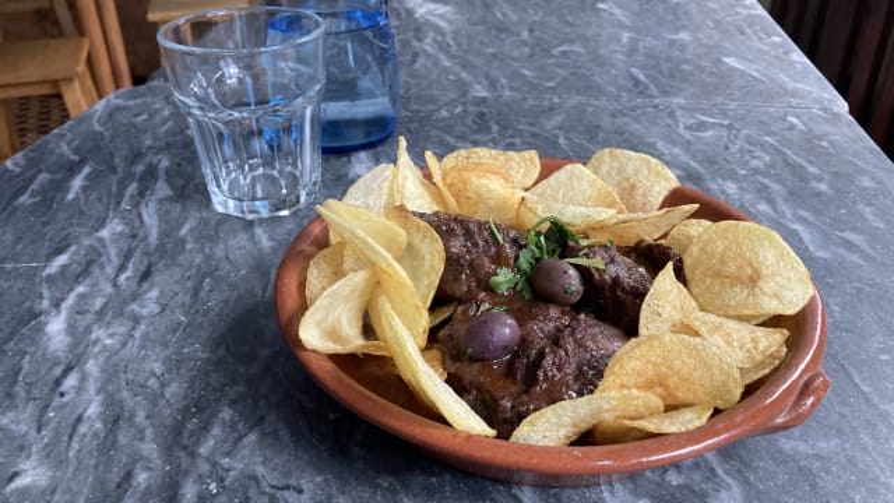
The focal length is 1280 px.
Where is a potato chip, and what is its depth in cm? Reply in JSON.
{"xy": [583, 415], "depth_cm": 46.3}
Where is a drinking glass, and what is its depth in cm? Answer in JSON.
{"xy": [250, 104], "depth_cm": 68.1}
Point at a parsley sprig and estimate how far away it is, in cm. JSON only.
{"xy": [538, 254], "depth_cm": 54.2}
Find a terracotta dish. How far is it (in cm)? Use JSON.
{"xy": [558, 461], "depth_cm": 44.9}
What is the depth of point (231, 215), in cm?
68.9
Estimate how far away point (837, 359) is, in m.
0.564
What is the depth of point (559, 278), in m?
0.518
